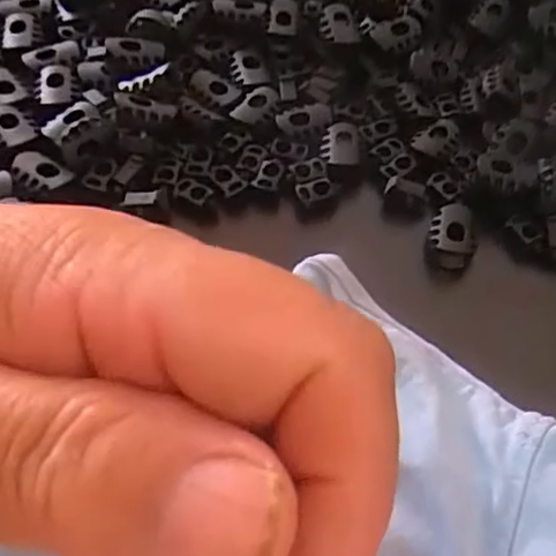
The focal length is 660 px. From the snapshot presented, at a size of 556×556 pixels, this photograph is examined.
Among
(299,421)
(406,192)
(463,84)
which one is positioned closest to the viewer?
(299,421)

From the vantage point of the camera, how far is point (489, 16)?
28.3 centimetres

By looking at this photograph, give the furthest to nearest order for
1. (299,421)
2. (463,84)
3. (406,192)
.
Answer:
(463,84)
(406,192)
(299,421)

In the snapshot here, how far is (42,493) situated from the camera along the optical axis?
7.9 centimetres

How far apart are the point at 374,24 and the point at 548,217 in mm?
112

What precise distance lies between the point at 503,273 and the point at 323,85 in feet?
0.340

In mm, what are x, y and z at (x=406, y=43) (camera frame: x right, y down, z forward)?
(53, -95, 271)

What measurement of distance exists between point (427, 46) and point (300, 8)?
5.6cm

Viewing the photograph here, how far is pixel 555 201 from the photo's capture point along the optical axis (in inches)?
8.92

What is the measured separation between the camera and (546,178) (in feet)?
0.750

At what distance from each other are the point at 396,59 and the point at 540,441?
165mm

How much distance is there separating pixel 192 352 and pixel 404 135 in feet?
0.623

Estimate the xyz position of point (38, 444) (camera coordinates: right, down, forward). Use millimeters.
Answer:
(-29, 20, 82)

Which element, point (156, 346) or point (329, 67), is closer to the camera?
point (156, 346)

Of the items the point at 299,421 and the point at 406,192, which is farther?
the point at 406,192

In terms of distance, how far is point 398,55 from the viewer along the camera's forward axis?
26.9cm

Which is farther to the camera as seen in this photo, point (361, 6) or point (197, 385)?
point (361, 6)

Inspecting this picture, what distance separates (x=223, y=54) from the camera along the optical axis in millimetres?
274

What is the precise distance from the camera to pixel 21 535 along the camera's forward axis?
0.268ft

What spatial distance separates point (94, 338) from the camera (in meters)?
0.087

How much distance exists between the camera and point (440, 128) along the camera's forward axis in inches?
9.96

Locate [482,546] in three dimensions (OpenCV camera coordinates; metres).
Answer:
(0.053, 0.070, 0.163)

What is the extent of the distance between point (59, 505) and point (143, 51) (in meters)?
0.214
